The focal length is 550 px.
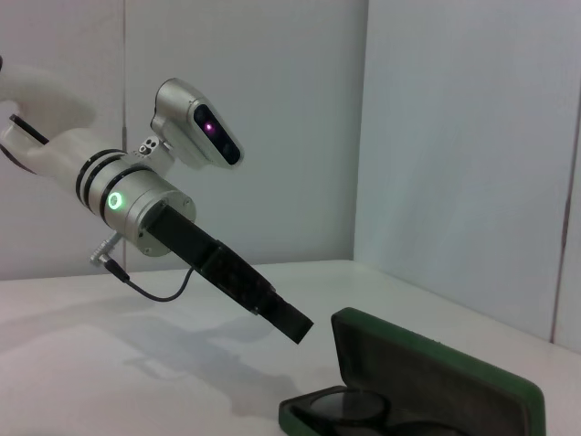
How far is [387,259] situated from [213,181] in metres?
0.279

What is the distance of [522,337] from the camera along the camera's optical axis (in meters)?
0.581

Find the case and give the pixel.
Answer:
(437, 374)

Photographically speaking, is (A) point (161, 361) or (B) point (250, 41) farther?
(B) point (250, 41)

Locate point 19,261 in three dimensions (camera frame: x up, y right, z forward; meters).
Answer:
(-0.054, -0.330, 0.684)

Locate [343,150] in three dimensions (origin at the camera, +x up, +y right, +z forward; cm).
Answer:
(10.7, 8.3, 87.1)

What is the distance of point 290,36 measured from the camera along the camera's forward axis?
0.781 metres

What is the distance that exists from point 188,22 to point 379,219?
381mm

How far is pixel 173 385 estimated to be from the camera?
44.5cm

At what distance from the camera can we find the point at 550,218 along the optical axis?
0.547m

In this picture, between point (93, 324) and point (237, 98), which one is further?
point (237, 98)

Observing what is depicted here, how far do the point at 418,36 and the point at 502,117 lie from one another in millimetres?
181

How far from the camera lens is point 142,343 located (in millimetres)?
522

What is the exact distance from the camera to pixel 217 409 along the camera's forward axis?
412 mm

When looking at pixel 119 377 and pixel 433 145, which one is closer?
pixel 119 377

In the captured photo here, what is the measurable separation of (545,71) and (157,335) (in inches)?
17.92

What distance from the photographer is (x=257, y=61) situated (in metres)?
0.768

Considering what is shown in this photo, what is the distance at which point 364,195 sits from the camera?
857 mm

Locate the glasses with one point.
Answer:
(351, 405)
